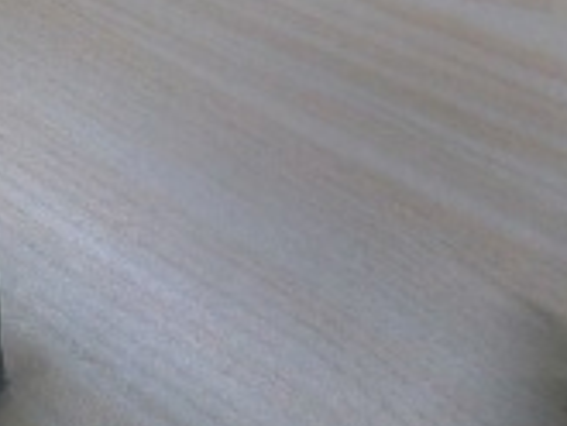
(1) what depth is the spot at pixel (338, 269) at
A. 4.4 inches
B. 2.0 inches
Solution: A
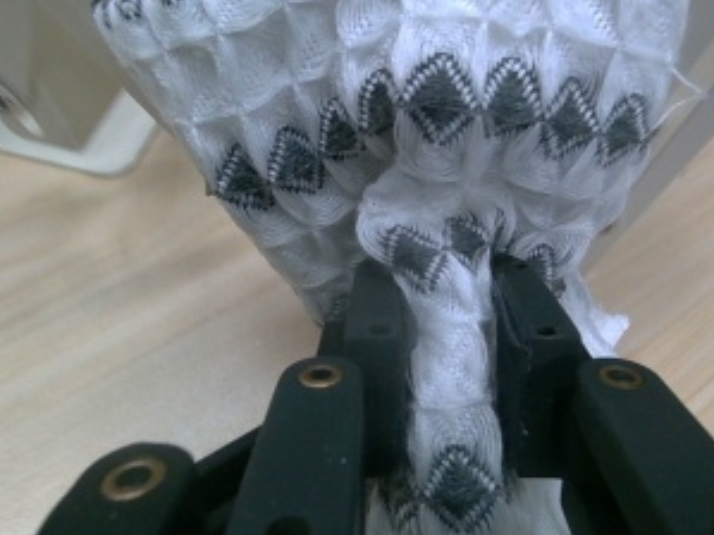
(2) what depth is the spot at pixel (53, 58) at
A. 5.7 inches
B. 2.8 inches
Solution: A
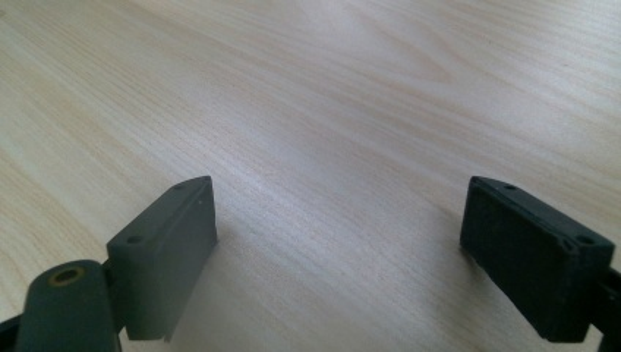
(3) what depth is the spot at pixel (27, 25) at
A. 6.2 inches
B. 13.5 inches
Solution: A
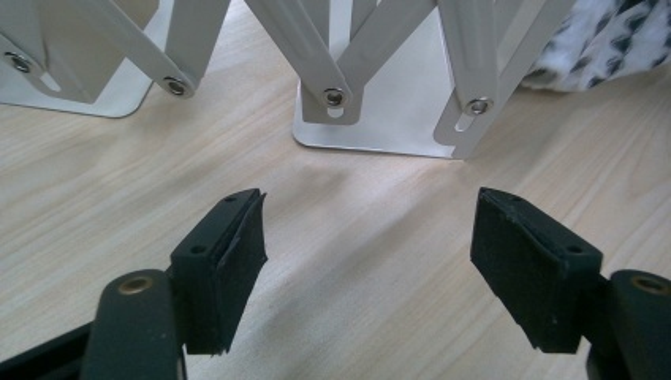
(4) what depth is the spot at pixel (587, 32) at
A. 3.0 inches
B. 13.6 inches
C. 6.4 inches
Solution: C
